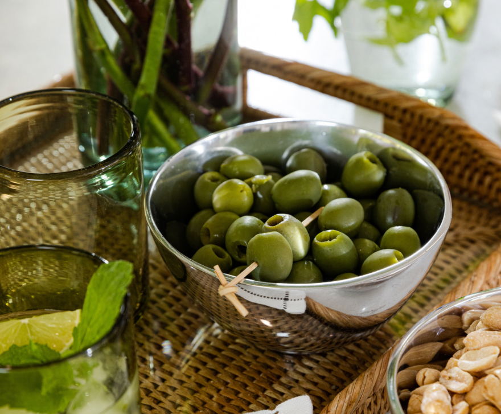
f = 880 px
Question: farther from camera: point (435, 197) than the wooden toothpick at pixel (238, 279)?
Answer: yes

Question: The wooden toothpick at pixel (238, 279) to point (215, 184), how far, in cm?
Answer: Around 9.5 cm.

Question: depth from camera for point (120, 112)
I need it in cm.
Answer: 45.0 cm, roughly.

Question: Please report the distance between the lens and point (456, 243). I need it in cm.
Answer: Close to 53.1 cm.

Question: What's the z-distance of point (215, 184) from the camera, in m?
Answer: Maybe 0.470 m.

